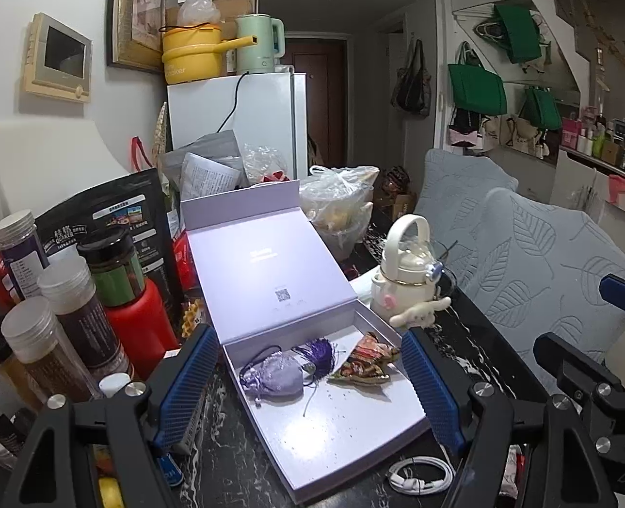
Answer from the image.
**Question:** How far does the camera sit from the surface at (299, 48)? Report lengths in centimeters. A rough figure will do.
**Answer:** Roughly 317 cm from the viewpoint.

**Question:** From this vantage point, how far off is the surface at (449, 269)? Report lengths in centimeters. A rough figure will do.
**Answer:** Maybe 71 cm.

**Question:** In the actual world, the surface at (449, 269) is how far from the surface at (334, 76)? Report lengths in centimeters. A rough figure will do.
**Answer:** Just about 360 cm.

**Question:** Now find how far the surface at (431, 200) is from the surface at (139, 42). Report lengths in centimeters. A rough figure will do.
**Answer:** About 111 cm.

